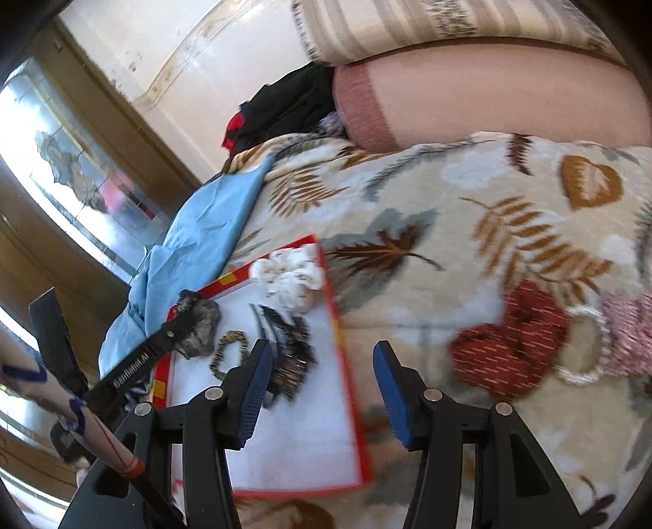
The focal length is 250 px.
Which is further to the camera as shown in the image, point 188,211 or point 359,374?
point 188,211

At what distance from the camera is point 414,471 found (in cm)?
13.3

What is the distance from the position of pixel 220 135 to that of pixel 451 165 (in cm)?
96.3

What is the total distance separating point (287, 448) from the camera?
0.589 feet

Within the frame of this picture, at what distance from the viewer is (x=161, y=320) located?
1.197ft

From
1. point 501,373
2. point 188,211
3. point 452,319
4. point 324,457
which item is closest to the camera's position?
point 501,373

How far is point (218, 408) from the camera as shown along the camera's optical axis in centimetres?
7.0

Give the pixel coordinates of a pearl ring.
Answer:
(587,346)

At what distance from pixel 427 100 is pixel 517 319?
1.277 ft

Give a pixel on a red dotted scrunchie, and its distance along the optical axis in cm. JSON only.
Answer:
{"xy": [509, 338], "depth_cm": 12.9}

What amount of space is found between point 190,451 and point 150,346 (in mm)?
122

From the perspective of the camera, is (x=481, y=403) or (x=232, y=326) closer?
(x=481, y=403)

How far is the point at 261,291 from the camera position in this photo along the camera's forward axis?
0.999ft

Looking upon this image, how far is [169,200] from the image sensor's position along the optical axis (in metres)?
0.936

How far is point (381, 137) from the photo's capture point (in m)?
0.413

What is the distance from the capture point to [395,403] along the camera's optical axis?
8.2 cm

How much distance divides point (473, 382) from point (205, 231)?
546 millimetres

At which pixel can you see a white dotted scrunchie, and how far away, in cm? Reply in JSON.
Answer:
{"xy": [289, 277], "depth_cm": 24.2}

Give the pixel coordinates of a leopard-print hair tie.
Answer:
(228, 354)

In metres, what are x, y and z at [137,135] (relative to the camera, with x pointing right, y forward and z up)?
(-0.805, 0.734, 0.641)

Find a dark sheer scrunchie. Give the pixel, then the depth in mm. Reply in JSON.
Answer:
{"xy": [202, 326], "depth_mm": 283}

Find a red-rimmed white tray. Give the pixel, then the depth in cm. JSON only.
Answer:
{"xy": [346, 391], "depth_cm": 16.9}

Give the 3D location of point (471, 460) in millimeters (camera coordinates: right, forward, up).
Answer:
(104, 117, -125)
